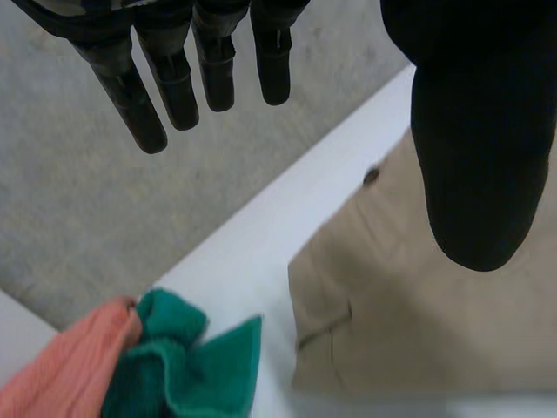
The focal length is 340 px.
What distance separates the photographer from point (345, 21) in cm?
65.4

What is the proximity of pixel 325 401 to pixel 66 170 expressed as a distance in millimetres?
529

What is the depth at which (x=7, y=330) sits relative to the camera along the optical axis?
19.60 inches

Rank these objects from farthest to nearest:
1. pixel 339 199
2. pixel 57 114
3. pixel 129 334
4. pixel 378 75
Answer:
pixel 378 75, pixel 57 114, pixel 339 199, pixel 129 334

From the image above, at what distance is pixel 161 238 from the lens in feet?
2.05

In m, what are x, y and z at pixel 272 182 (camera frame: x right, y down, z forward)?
(-0.013, -0.058, 0.669)

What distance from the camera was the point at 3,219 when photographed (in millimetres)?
533

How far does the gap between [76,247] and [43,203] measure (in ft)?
0.29

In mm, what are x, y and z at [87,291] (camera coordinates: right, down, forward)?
(-339, 140, 599)

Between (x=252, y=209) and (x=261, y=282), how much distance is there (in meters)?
0.24

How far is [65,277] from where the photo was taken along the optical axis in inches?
22.92

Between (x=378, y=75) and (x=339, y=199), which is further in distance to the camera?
(x=378, y=75)

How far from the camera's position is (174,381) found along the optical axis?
0.836 feet

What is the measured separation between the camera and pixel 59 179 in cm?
54.8

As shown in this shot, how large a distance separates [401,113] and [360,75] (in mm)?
202

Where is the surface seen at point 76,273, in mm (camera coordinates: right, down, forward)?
(-352, 107, 587)

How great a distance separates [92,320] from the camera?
311 mm

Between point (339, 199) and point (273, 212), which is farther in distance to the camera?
point (273, 212)

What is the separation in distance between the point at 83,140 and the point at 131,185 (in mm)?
101

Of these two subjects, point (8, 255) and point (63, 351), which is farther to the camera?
point (8, 255)

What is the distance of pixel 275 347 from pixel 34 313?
0.50 meters

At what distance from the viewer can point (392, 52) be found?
70.3cm

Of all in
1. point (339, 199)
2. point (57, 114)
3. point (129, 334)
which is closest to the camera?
point (129, 334)
